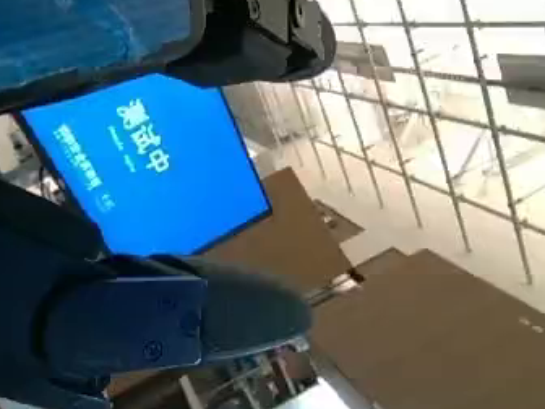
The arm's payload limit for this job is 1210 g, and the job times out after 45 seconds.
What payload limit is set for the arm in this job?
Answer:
The payload limit is set to 1210 g.
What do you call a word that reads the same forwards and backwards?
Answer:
A palindrome
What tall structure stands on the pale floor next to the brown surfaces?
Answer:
A grid of thin metal bars stands next to the brown surfaces.
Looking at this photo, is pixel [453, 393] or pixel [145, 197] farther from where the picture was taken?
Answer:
pixel [453, 393]
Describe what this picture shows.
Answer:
A tilted view past dark gripper parts shows a lit blue screen with white Chinese writing, brown flat surfaces and a metal grid in a bright room.
